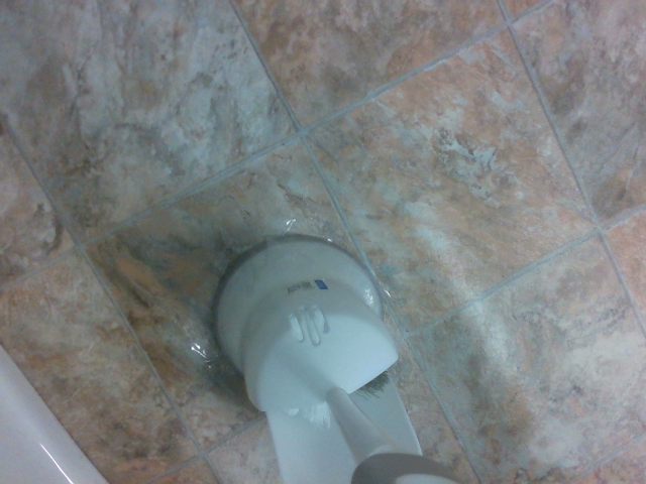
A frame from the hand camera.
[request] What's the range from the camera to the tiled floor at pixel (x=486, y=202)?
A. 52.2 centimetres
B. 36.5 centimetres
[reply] A. 52.2 centimetres
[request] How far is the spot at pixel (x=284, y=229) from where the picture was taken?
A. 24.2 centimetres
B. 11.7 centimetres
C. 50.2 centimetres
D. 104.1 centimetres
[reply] C. 50.2 centimetres
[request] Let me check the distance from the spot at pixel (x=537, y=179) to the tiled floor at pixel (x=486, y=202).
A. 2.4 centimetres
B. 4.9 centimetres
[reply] B. 4.9 centimetres
